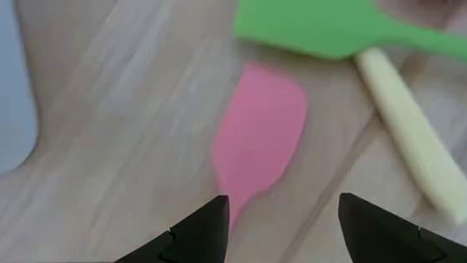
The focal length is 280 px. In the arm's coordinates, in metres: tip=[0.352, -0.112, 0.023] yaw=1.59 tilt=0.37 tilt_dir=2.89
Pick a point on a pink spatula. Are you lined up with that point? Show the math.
Pink spatula: at (258, 135)
Going straight down, the gripper lands at: (271, 194)
Error right in the image ≈ -0.006 m
Error up in the image ≈ 0.028 m
Image right, in the arm's axes = (cos(yaw), sin(yaw)) = (cos(1.59), sin(1.59)) = (-0.019, 1.000)
Image up, in the arm's axes = (-sin(yaw), cos(yaw)) = (-1.000, -0.019)
Move = error right × image right + error up × image up = -0.006 × (-0.019, 1.000) + 0.028 × (-1.000, -0.019) = (-0.028, -0.007) m
New position = tip + move = (0.352, -0.112) + (-0.028, -0.007) = (0.324, -0.119) m
Distance to move = √((-0.028)² + (-0.007)²) = 0.029 m
Lined up (within 0.02 m)? 0.029 ≥ 0.02, so no
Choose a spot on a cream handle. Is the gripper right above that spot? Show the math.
Cream handle: at (415, 145)
Going straight down, the gripper lands at: (271, 194)
Error right in the image ≈ 0.065 m
Error up in the image ≈ 0.024 m
Image right, in the arm's axes = (cos(yaw), sin(yaw)) = (cos(1.59), sin(1.59)) = (-0.019, 1.000)
Image up, in the arm's axes = (-sin(yaw), cos(yaw)) = (-1.000, -0.019)
Move = error right × image right + error up × image up = 0.065 × (-0.019, 1.000) + 0.024 × (-1.000, -0.019) = (-0.025, 0.065) m
New position = tip + move = (0.352, -0.112) + (-0.025, 0.065) = (0.327, -0.047) m
Distance to move = √((-0.025)² + 0.065²) = 0.070 m
Lined up (within 0.02 m)? 0.070 ≥ 0.02, so no
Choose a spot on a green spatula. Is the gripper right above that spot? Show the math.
Green spatula: at (365, 34)
Going straight down, the gripper lands at: (271, 194)
Error right in the image ≈ 0.040 m
Error up in the image ≈ 0.074 m
Image right, in the arm's axes = (cos(yaw), sin(yaw)) = (cos(1.59), sin(1.59)) = (-0.019, 1.000)
Image up, in the arm's axes = (-sin(yaw), cos(yaw)) = (-1.000, -0.019)
Move = error right × image right + error up × image up = 0.040 × (-0.019, 1.000) + 0.074 × (-1.000, -0.019) = (-0.075, 0.039) m
New position = tip + move = (0.352, -0.112) + (-0.075, 0.039) = (0.277, -0.073) m
Distance to move = √((-0.075)² + 0.039²) = 0.085 m
Lined up (within 0.02 m)? 0.085 ≥ 0.02, so no
